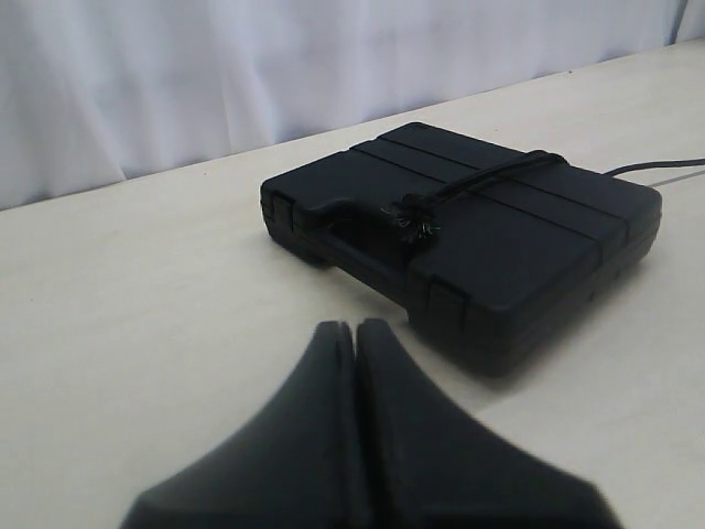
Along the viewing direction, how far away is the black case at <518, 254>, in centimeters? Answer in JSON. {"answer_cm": 35.7}
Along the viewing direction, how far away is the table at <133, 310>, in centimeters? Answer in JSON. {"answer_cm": 43.8}
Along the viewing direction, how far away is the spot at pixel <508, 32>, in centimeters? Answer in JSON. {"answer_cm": 79.4}
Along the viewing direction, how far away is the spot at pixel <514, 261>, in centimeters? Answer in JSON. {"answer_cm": 35.0}
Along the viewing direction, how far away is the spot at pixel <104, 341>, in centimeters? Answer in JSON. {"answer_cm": 40.9}
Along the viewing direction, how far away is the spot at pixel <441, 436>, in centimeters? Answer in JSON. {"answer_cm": 7.0}
